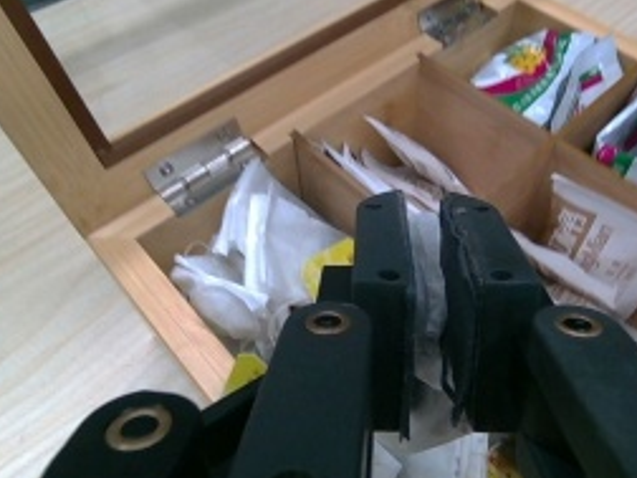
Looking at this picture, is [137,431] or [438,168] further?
[438,168]

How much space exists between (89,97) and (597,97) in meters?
0.185

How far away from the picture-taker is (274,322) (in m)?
0.172

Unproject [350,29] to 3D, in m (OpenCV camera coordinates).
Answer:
(0.013, -0.086, 0.221)

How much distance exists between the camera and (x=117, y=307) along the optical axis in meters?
0.260

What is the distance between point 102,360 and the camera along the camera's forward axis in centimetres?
24.5

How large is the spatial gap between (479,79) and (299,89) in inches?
3.47

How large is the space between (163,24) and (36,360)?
15.4 cm

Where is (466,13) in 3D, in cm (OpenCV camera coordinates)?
(7.0, -10.6, 24.7)

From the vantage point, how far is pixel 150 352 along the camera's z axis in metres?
0.246

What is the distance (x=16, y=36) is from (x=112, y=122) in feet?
0.117

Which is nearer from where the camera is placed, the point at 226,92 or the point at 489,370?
the point at 489,370

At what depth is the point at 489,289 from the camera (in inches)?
3.05

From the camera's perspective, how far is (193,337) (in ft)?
0.539

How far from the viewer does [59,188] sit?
18.1 centimetres

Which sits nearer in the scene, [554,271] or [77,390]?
[554,271]

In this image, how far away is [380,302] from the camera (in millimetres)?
81
